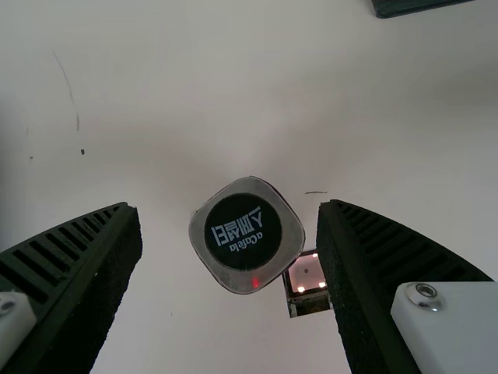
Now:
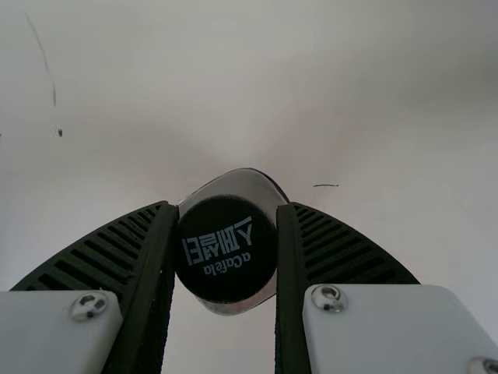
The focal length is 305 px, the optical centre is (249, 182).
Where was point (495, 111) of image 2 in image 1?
[463, 121]
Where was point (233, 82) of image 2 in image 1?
[232, 104]
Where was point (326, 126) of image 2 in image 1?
[315, 140]
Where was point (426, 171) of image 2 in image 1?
[404, 176]
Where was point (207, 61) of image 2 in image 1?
[209, 86]
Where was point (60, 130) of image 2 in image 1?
[82, 150]
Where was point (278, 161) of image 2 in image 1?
[274, 171]
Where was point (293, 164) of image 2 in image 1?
[287, 173]
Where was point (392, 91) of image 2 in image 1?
[372, 107]
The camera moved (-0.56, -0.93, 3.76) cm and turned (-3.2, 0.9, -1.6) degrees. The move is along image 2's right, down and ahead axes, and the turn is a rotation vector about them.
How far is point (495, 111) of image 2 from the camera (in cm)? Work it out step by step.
In image 1: (463, 121)
Lens distortion: small
Corrected for the turn = (463, 121) rotated by (3.2, -0.9, 1.6) degrees = (460, 110)
Disparity in x = 460 - 495 = -35 px
Pixels from centre = 460 - 249 = 211 px
Depth = (focal length * move right - pixels from centre * move ahead) / disparity = (305 * (-0.56) - 211 * 3.76) / (-35) = (-170.8 - 793.36) / (-35) = -964.16 / (-35) = 27.5 cm
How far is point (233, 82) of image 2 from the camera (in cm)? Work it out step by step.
In image 1: (232, 104)
Lens distortion: small
Corrected for the turn = (232, 104) rotated by (3.2, -0.9, 1.6) degrees = (229, 85)
Disparity in x = 229 - 233 = -4 px, too small to triangulate
Estimated depth ~ 29.1 cm
